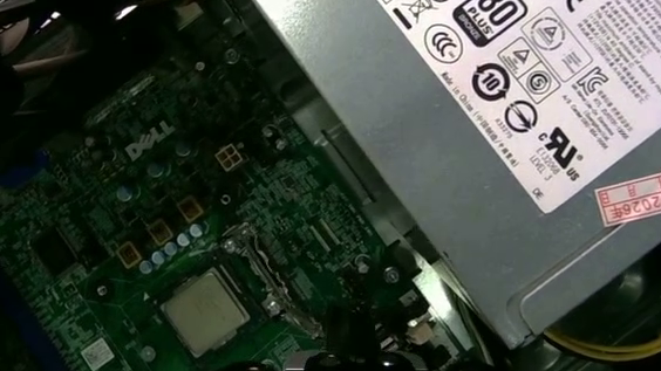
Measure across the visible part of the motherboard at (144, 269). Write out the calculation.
Physical span ~ 16.1 cm
Opposite edges: (47, 335), (319, 152)
Span in the image = sqrt((319 - 47)**2 + (335 - 152)**2) = 328 px
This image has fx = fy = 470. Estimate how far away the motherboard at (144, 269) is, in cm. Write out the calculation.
Distance = focal length * physical span / span in the image = 470 * 16.1 / 328 = 23.1 cm
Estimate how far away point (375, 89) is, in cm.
8.6
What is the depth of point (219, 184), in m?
0.227
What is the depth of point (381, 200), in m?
0.230
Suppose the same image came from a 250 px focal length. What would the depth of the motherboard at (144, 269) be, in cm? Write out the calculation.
Distance = focal length * physical span / span in the image = 250 * 16.1 / 328 = 12.3 cm
